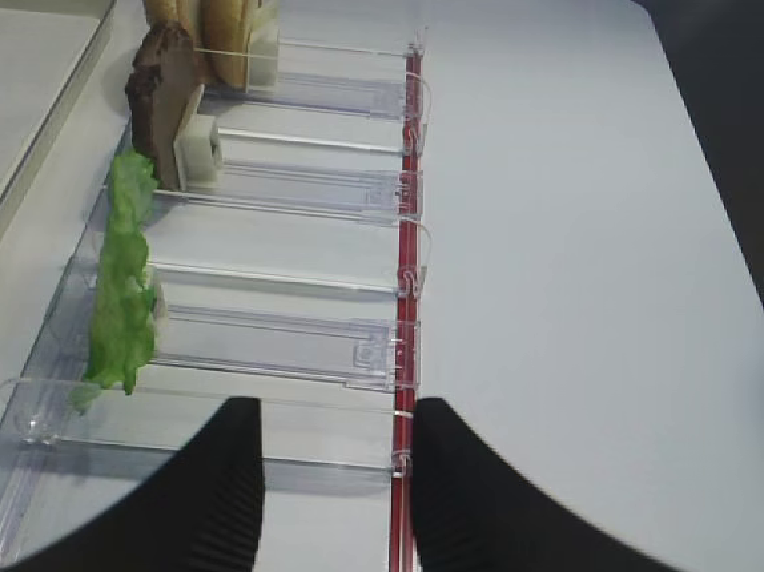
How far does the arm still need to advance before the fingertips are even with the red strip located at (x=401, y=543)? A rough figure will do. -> ~12 centimeters.
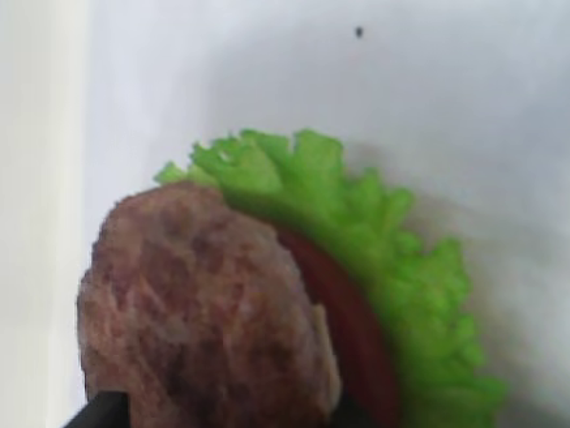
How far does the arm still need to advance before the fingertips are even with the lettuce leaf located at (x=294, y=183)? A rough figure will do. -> ~3 centimeters.
